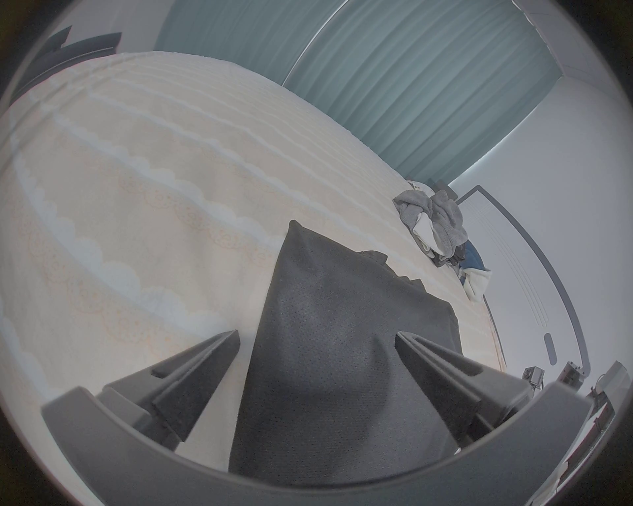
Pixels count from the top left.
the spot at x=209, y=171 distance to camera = 0.130 metres
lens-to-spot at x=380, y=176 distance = 0.564 metres
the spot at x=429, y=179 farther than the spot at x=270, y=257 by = 1.286 metres
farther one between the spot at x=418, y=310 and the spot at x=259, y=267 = the spot at x=418, y=310
